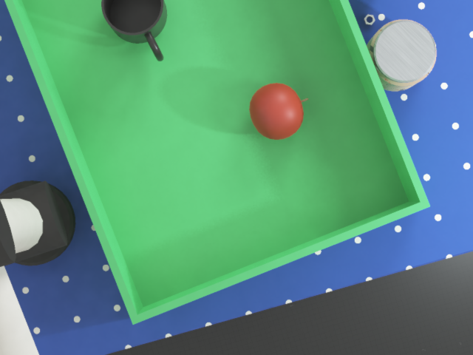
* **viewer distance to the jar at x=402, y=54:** 1.79 m
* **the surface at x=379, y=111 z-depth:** 1.84 m
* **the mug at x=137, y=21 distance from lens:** 1.91 m
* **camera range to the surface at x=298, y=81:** 1.91 m
